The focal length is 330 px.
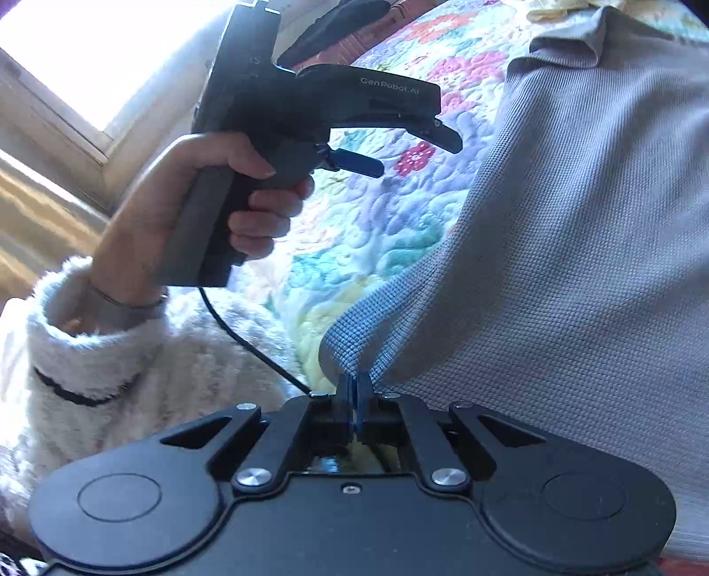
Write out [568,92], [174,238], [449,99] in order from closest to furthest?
1. [174,238]
2. [568,92]
3. [449,99]

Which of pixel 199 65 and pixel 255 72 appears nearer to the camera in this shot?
pixel 255 72

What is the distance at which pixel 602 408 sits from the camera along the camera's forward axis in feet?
0.391

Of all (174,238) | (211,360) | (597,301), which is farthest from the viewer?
(211,360)

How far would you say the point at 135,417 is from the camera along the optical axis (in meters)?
0.150

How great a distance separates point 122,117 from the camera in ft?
2.295

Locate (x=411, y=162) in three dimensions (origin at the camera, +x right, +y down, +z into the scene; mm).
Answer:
(60, -143, 301)

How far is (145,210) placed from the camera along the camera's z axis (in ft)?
0.526

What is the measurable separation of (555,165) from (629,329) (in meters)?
0.134

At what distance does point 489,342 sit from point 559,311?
0.150ft

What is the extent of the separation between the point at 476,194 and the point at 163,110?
3.206 ft

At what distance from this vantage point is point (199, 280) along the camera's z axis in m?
0.166

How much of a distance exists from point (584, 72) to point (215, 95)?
0.334m

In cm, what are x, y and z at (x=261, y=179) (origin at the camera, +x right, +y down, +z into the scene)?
(-5.1, -7.3, 17.4)

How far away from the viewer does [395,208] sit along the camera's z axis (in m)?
0.284

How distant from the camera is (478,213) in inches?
7.46

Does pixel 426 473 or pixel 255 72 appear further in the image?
pixel 255 72

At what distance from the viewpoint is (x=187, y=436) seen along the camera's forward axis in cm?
7.3

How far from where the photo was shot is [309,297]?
27.2 centimetres

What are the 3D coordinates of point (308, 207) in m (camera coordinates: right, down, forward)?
(-0.051, -0.120, 0.383)

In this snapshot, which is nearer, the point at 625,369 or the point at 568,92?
the point at 625,369

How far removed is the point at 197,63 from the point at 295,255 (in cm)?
87.1

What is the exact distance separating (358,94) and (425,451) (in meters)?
0.174
